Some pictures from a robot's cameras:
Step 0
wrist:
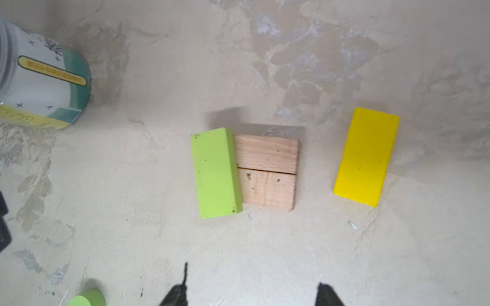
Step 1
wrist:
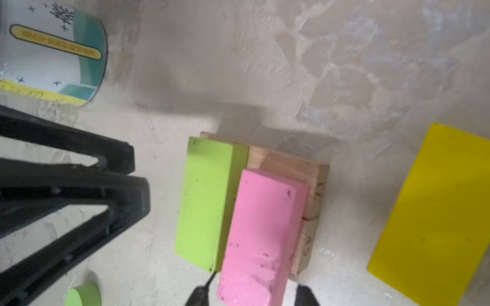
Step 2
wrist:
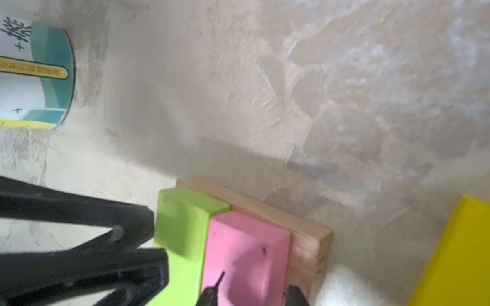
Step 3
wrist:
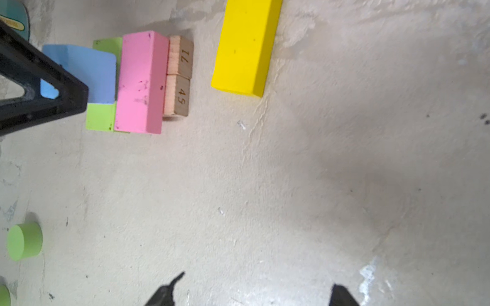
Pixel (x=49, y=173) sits 27.1 centimetres from the camera.
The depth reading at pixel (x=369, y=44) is 14.5 centimetres.
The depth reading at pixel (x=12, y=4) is 29.0 centimetres.
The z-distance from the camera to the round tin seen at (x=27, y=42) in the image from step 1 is 20.4 centimetres.
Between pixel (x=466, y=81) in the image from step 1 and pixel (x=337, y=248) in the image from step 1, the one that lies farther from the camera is pixel (x=337, y=248) in the image from step 1.
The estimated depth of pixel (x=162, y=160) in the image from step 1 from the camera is 20.6 centimetres.
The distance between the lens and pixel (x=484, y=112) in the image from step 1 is 10.5 centimetres.
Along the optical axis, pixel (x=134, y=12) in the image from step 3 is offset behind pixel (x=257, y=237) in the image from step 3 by 5.6 centimetres.
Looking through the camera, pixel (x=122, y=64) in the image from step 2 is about 18.8 centimetres away.
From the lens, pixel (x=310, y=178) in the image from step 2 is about 11.6 centimetres away.
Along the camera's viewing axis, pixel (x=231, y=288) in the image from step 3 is 17.7 centimetres out.
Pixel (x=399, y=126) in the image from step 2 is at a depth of 9.7 centimetres.
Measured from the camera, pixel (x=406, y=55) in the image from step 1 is 12.0 centimetres away.
